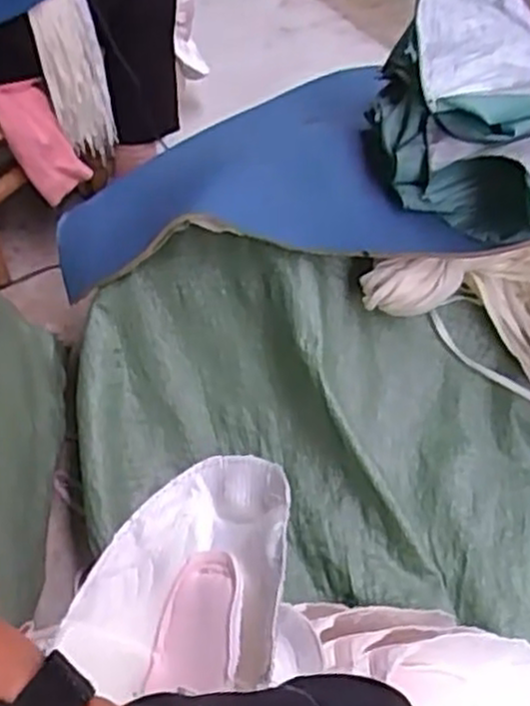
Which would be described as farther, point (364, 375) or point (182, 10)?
point (182, 10)

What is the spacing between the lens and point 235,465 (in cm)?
54.2

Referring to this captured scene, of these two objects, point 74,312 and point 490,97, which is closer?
point 490,97

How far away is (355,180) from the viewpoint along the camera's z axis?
83.6 centimetres

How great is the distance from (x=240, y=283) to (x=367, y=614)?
0.39m

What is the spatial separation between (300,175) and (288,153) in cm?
3.9

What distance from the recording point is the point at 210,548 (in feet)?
1.73

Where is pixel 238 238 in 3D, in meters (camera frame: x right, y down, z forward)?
(-0.029, -0.120, 0.838)

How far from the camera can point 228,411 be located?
0.87 m

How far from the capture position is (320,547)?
0.81 m

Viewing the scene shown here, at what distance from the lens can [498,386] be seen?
2.821ft

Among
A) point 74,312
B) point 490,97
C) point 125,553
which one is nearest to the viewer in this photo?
point 125,553

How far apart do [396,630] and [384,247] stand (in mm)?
374

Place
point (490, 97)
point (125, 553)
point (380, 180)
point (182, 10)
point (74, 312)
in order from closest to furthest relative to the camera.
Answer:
point (125, 553), point (490, 97), point (380, 180), point (74, 312), point (182, 10)

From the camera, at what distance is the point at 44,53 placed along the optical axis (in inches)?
41.95

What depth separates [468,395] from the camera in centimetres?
85.3

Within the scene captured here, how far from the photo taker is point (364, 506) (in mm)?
814

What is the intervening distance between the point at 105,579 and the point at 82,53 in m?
0.84

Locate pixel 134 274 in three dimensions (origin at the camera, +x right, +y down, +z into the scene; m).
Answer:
(-0.147, -0.087, 0.880)

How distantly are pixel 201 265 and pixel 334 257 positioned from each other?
151 mm

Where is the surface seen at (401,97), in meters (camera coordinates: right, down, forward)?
(0.132, -0.245, 0.777)

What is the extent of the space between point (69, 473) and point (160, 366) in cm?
20.5
